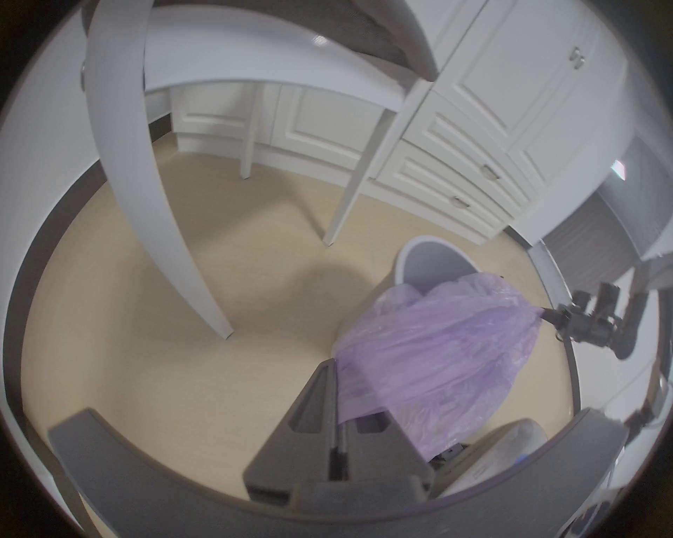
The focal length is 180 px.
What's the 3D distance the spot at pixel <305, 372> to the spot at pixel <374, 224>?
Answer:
51.0 cm
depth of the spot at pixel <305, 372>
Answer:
31.1 cm
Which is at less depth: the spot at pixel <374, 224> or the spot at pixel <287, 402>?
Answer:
the spot at pixel <287, 402>
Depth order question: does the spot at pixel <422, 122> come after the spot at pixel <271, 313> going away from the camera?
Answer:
yes
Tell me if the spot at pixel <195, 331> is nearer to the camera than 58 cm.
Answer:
yes
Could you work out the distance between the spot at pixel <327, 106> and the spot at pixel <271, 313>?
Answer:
58.6 cm
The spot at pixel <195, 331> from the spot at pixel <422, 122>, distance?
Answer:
80.0 cm
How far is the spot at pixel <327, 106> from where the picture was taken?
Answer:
42.5 cm
